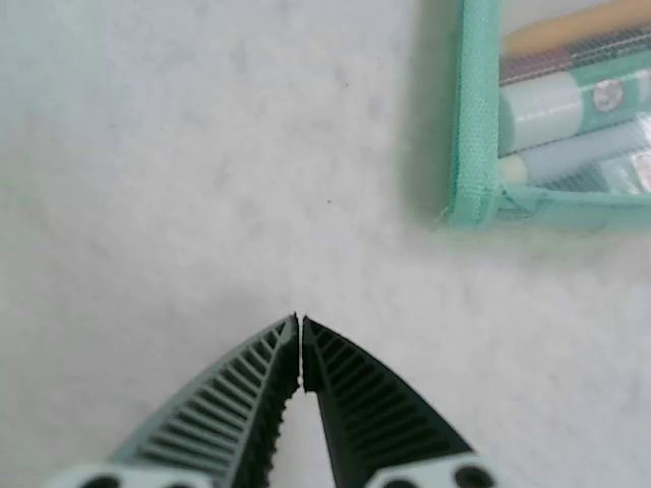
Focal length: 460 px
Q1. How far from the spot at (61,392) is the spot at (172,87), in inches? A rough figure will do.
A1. around 5 in

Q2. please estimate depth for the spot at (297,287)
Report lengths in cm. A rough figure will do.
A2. around 16 cm

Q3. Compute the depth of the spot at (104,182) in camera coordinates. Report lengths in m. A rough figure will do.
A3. around 0.17 m

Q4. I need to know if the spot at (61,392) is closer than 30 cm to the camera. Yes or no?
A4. yes

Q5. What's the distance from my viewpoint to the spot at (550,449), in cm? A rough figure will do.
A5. around 15 cm

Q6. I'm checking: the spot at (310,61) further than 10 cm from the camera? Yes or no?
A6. yes

